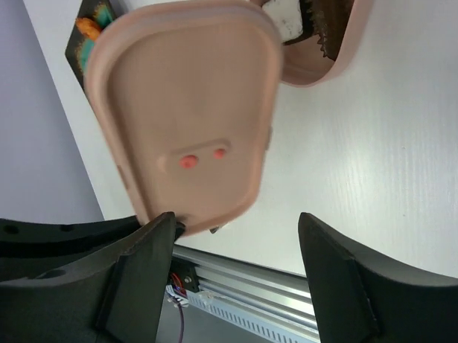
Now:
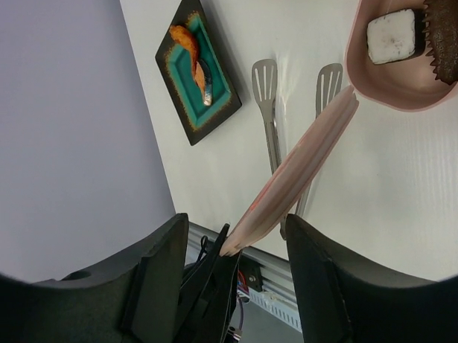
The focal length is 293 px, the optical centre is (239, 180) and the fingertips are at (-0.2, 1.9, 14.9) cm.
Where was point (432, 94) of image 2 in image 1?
[323, 72]
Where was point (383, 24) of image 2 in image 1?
[274, 7]
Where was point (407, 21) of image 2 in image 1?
[294, 3]
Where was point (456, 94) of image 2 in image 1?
[341, 69]
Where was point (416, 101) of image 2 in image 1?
[309, 78]
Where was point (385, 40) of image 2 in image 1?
[278, 21]
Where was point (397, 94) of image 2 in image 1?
[293, 72]
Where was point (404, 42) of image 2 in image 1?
[293, 23]
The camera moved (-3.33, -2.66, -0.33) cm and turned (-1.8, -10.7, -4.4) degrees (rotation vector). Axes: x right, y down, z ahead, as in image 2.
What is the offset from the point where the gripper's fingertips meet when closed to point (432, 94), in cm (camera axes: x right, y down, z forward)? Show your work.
Same point in image 1: (323, 72)
Lens distortion: small, but the shift is too small to rely on once the turn is undone
Estimated depth ~ 25.9 cm
Right of the camera ~ 17.3 cm
Down from the camera ~ -7.7 cm
From the fingertips = (right, down, depth) - fingertips = (17.3, -7.7, 25.9) - (-0.2, 1.9, 14.9) = (17.5, -9.6, 11.0) cm
Would closing now pinch that exact spot? no
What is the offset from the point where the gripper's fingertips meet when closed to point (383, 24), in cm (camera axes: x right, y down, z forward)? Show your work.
Same point in image 1: (274, 7)
Lens distortion: small
With the camera's turn undone = (274, 7) rotated by (1.8, 10.7, 4.4) degrees = (347, -8)
Disparity in x = 347 - 383 = -36 px
Pixels from centre = 347 - 239 = 108 px
Depth = (focal length * move right - pixels from centre * move ahead) / disparity = (293 * (-3.33) - 108 * (-0.33)) / (-36) = (-975.69 - (-35.64)) / (-36) = -940.05 / (-36) = 26.1 cm
Right of the camera ~ 13.0 cm
Down from the camera ~ -14.1 cm
From the fingertips = (right, down, depth) - fingertips = (13.0, -14.1, 26.1) - (-0.2, 1.9, 14.9) = (13.2, -16.0, 11.2) cm
Would closing now pinch that exact spot? no
